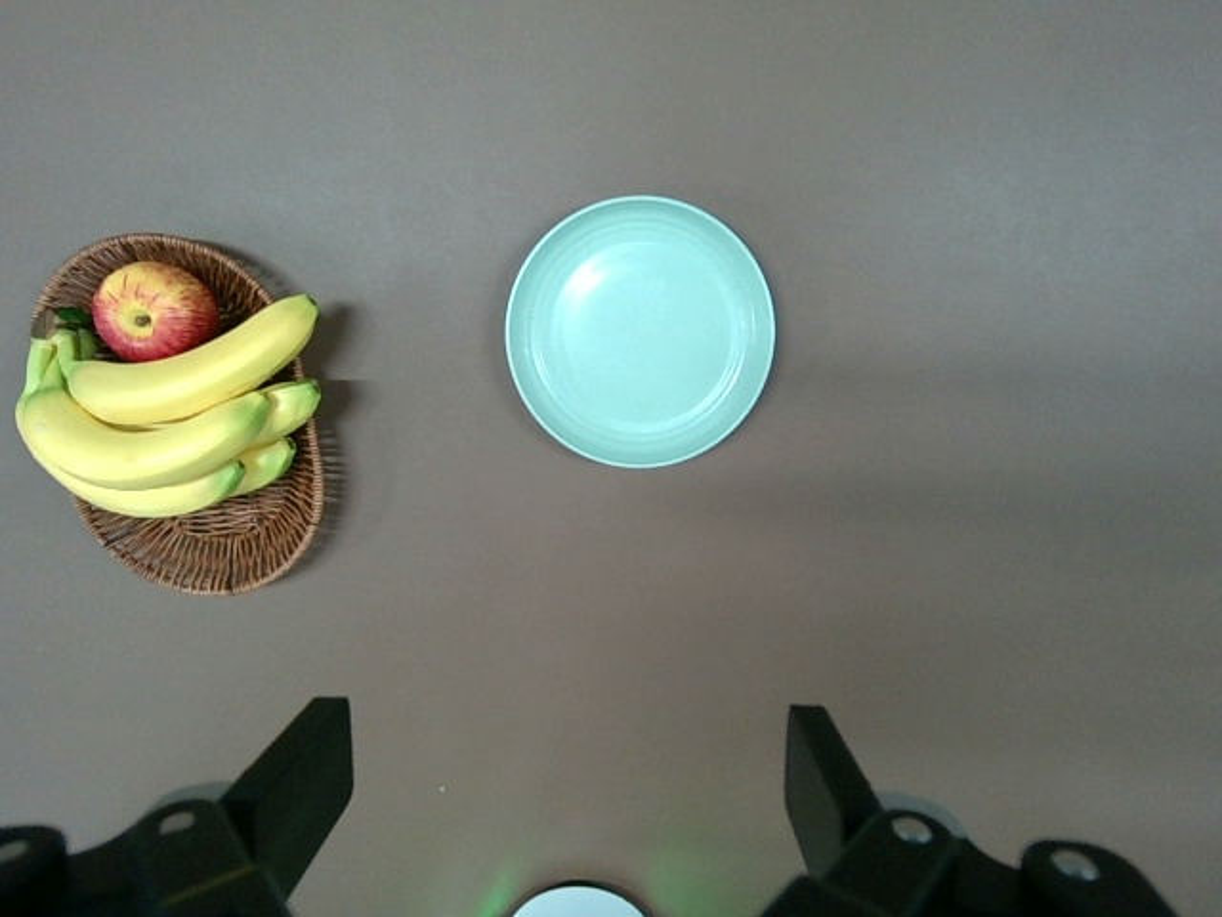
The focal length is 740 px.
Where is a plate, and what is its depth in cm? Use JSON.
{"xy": [638, 323], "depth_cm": 56.0}
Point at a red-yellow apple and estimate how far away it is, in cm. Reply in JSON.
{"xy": [155, 310], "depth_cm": 50.3}
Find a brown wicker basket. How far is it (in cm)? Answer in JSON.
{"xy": [235, 545], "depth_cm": 60.7}
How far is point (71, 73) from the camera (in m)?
0.53
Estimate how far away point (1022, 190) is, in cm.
53.8
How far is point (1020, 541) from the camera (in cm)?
60.1
